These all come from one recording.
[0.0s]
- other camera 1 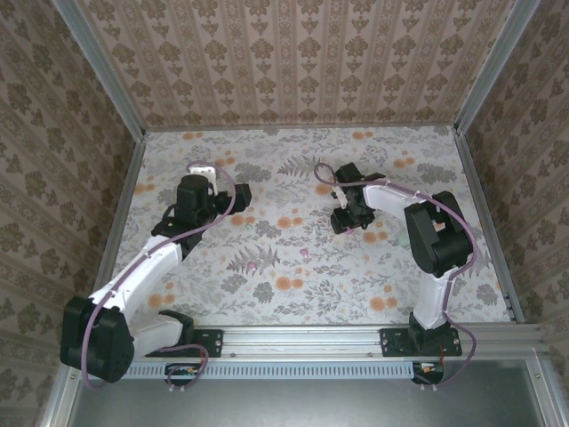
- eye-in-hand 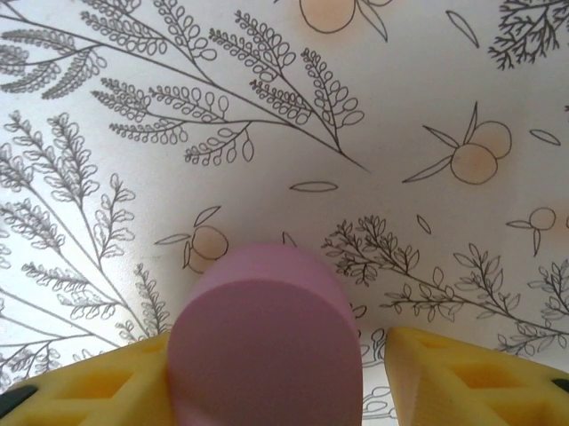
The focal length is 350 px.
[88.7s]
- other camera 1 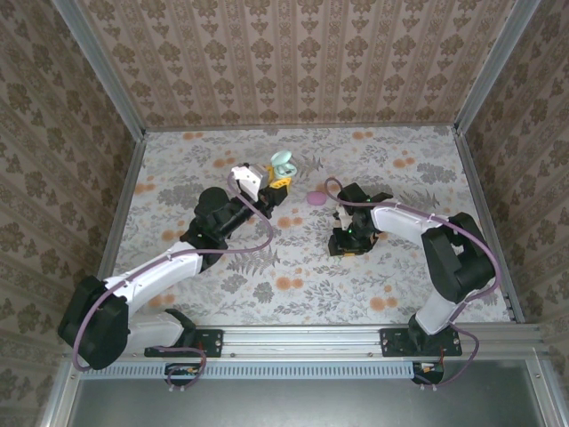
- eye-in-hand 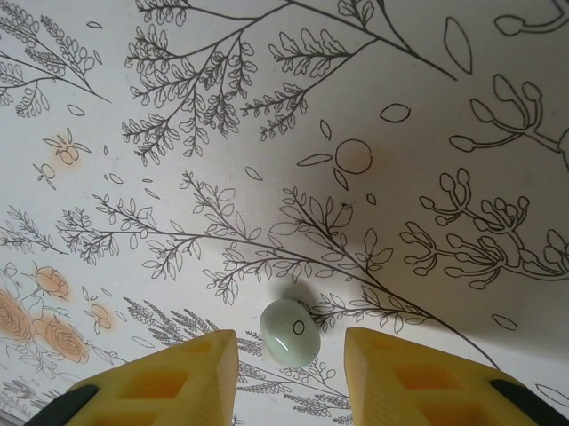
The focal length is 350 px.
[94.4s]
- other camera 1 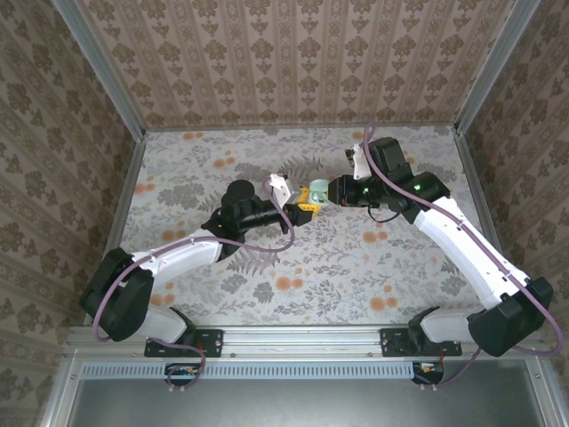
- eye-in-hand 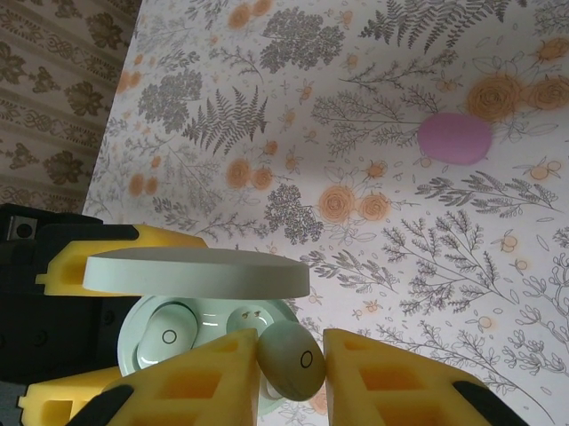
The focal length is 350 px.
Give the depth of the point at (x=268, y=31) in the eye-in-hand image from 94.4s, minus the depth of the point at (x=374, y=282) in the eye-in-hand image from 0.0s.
37.7 centimeters

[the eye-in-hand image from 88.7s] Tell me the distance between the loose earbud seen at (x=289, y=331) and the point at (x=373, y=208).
4.3 centimeters

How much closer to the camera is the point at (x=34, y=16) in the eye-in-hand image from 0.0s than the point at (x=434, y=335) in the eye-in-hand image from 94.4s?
22.8 centimeters

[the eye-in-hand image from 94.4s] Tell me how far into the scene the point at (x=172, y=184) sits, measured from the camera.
52.0 centimeters

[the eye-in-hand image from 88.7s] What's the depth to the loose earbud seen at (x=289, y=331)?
10.0 centimeters

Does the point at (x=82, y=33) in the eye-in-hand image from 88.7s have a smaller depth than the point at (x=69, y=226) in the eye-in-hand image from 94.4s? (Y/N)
Y

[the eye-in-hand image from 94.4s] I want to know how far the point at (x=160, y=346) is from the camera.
10.0 centimeters

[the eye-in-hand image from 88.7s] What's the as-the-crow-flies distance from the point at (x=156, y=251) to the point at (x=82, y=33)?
6.9 centimeters

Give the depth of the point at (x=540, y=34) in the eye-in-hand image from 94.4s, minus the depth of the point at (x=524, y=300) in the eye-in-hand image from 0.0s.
20.6 centimeters

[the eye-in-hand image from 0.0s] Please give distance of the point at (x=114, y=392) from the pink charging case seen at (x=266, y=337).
3.5 centimeters

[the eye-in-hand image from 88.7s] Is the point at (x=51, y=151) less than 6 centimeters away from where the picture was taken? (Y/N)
N

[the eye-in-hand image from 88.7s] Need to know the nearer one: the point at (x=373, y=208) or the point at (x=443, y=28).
the point at (x=443, y=28)

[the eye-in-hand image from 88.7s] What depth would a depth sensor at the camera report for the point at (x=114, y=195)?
11.7 centimeters

